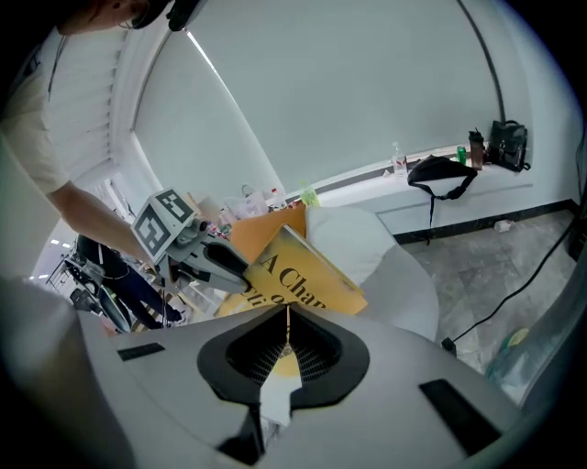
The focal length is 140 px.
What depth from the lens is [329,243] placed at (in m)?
0.479

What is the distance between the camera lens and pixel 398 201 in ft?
2.056

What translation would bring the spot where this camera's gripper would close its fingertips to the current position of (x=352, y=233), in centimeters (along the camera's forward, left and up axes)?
(30.6, -19.0, 6.2)

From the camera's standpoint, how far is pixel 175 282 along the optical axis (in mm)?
175

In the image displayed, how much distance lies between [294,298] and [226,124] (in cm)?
123.3

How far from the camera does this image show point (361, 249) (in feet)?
1.266

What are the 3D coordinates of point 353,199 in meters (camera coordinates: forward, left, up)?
(0.757, -0.347, 0.214)

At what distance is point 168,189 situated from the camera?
0.544 ft

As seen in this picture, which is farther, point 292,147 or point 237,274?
point 292,147

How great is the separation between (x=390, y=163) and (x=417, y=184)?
238mm

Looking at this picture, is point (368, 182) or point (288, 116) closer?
point (288, 116)

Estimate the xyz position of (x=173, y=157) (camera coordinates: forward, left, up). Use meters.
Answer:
(1.115, 1.326, 0.872)

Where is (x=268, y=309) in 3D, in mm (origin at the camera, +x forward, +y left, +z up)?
(96, 19, -55)

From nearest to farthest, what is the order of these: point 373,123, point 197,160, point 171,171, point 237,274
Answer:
1. point 237,274
2. point 373,123
3. point 197,160
4. point 171,171

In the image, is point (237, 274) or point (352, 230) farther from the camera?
point (352, 230)

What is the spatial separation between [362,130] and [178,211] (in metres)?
0.918

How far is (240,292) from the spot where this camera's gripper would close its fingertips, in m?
0.111

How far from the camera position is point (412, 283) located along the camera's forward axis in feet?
0.815

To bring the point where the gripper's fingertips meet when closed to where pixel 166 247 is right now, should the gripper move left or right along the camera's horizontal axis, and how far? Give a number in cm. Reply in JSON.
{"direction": "left", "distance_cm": 15.3}

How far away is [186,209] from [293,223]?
38.3cm

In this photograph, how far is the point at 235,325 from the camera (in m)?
0.069

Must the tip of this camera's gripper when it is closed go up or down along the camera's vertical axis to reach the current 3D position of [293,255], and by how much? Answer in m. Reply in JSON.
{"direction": "up", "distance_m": 0.028}

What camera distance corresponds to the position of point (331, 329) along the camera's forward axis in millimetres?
65

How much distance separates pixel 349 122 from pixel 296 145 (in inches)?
13.87

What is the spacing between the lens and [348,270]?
1.363 feet

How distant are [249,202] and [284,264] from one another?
3.494 feet

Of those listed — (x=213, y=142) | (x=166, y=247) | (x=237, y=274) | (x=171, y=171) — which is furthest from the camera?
(x=171, y=171)
